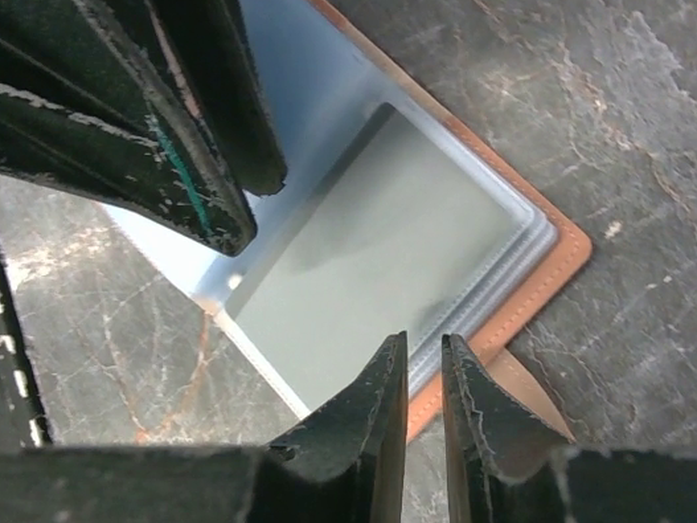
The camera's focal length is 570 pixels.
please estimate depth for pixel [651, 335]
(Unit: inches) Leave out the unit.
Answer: 6.0
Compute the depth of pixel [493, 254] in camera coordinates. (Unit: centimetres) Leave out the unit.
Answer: 15.5
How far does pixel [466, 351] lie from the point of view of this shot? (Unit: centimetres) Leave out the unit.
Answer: 12.4
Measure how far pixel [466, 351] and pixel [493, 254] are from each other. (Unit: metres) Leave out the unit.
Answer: 0.040
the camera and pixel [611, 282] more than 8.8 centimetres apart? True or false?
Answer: True.
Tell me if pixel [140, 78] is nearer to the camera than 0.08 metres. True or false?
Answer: False.
